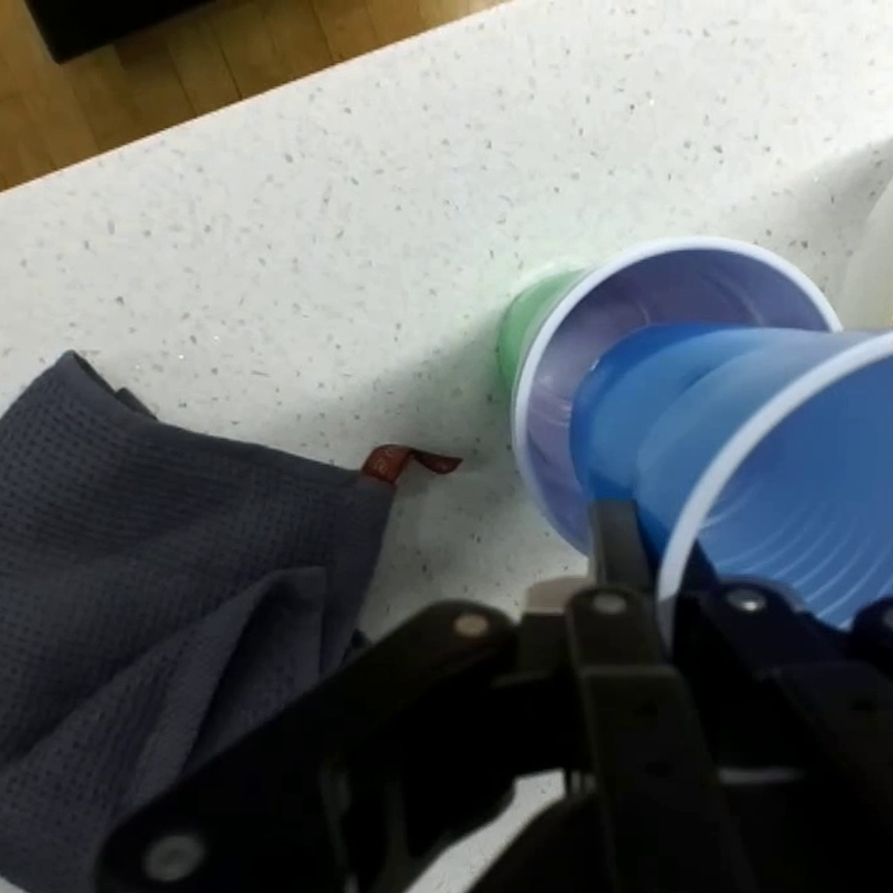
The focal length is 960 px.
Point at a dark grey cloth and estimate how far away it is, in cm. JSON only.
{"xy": [132, 563], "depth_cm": 34.9}
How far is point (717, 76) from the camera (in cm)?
34.9
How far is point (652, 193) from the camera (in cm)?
35.7
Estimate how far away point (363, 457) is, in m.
0.37
